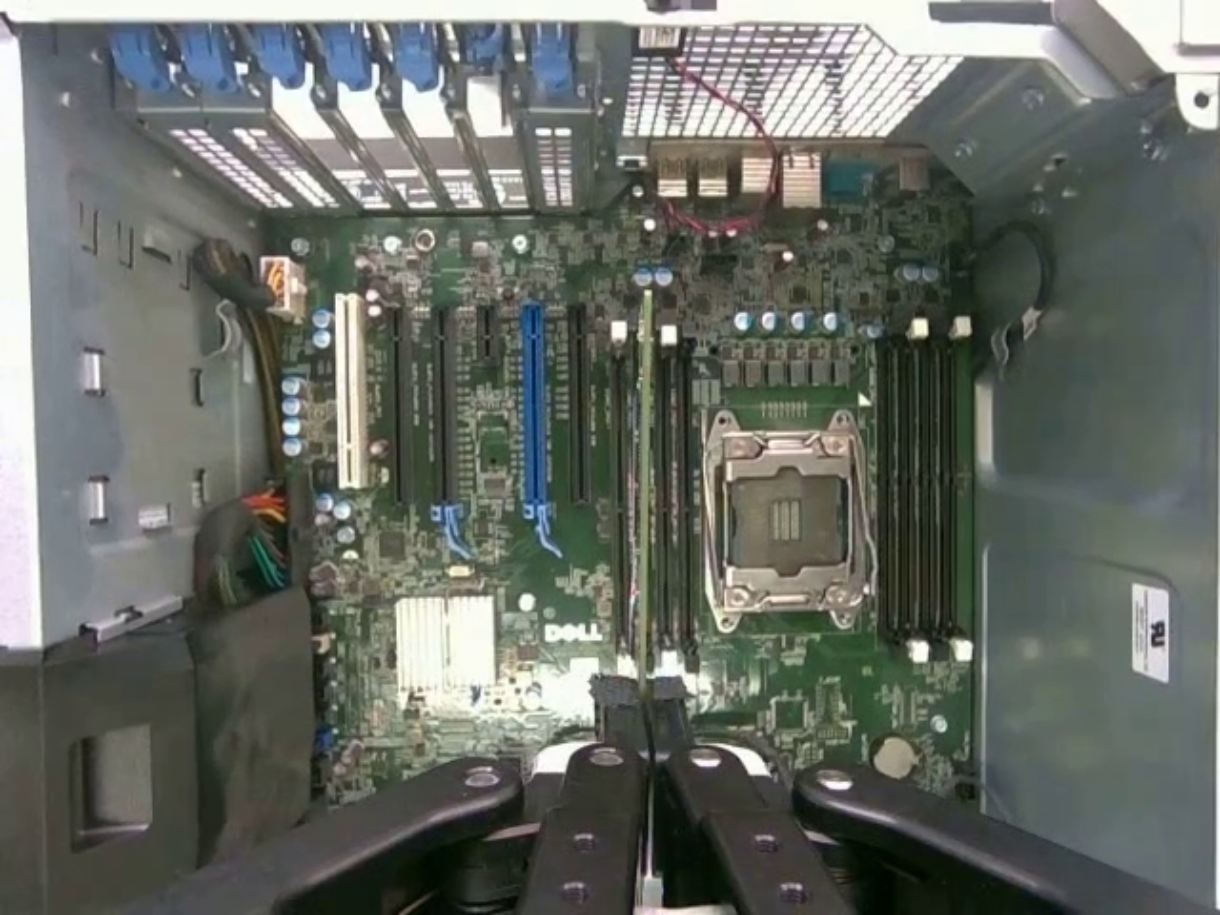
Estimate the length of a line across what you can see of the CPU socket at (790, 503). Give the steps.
Real size ≈ 8.3 cm
Endpoints: (790, 431), (790, 610)
Size in pixels = 610 - 431 = 179 px
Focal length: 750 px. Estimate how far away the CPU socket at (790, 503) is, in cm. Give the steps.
Depth = focal length * real size / size in pixels = 750 * 8.3 / 179 = 34.8 cm
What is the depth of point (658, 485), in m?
0.35
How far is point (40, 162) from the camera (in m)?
0.20
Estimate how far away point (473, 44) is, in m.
0.23
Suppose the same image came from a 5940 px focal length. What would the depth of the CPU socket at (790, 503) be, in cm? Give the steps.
Depth = focal length * real size / size in pixels = 5940 * 8.3 / 179 = 275.4 cm
